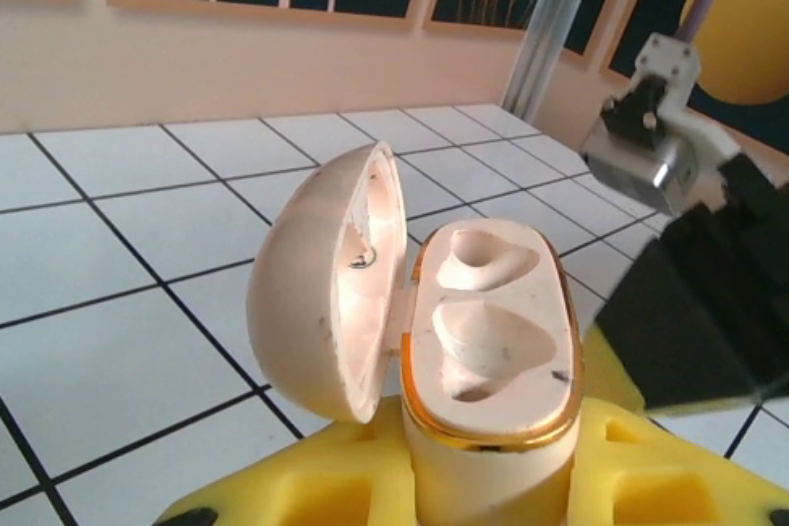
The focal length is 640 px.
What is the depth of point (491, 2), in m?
0.815
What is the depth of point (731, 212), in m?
0.214
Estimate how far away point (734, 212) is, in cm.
21.3
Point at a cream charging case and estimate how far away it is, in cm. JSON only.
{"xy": [480, 332], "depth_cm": 8.6}
